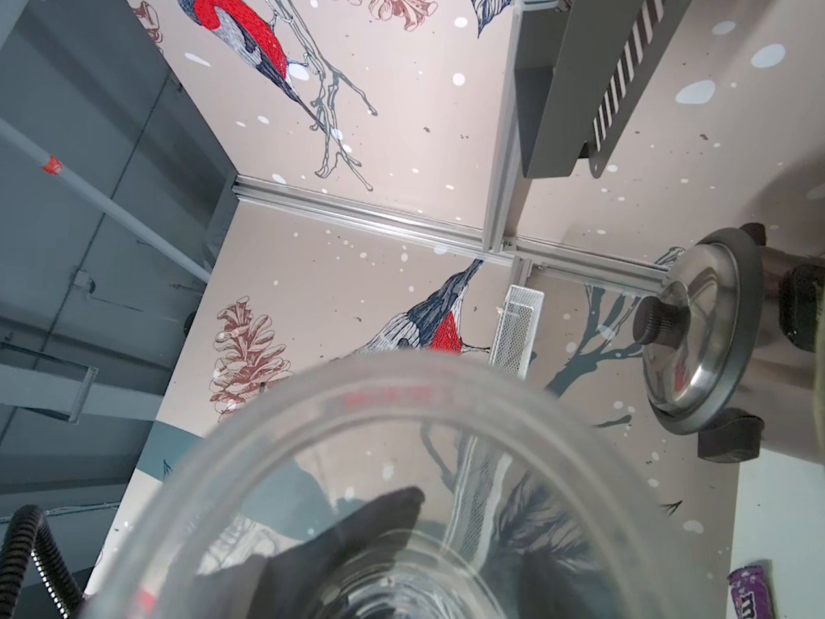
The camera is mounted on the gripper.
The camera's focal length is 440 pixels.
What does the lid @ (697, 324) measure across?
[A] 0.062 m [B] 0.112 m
B
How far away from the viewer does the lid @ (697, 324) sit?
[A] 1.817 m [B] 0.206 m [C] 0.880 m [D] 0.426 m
D
